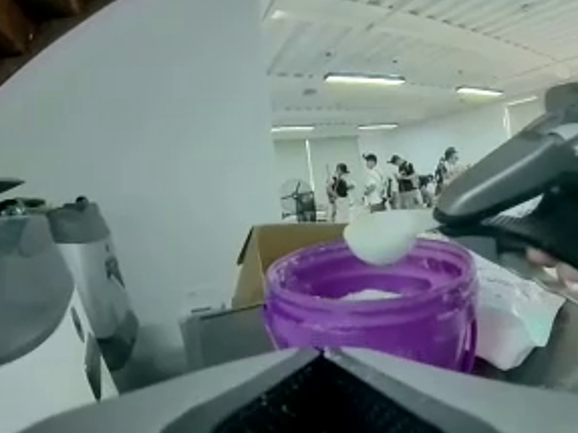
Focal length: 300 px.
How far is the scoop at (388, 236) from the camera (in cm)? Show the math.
True size: about 4.5 cm
Edges: (345, 240), (424, 234)
Apparent size = sqrt((424 - 345)^2 + (240 - 234)^2) = 79 px
Depth = focal length * true size / apparent size = 300 * 4.5 / 79 = 17.1 cm
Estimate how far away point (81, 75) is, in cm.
107.0
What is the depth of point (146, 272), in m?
1.25
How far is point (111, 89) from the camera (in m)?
1.14
